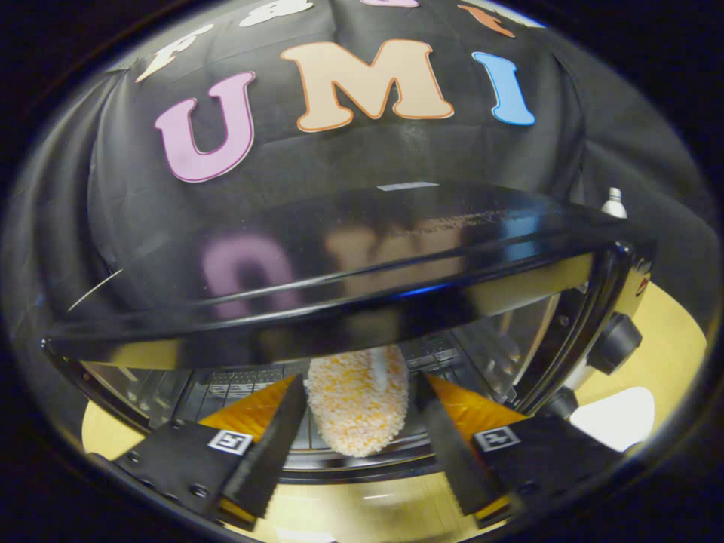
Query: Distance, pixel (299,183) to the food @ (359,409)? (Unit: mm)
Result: 507mm
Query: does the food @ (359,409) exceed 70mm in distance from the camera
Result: yep
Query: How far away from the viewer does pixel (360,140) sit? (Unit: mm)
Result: 455mm
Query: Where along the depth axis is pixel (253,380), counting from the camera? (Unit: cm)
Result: 19.3cm
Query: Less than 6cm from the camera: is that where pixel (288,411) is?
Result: nope
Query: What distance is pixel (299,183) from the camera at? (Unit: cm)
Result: 48.9cm
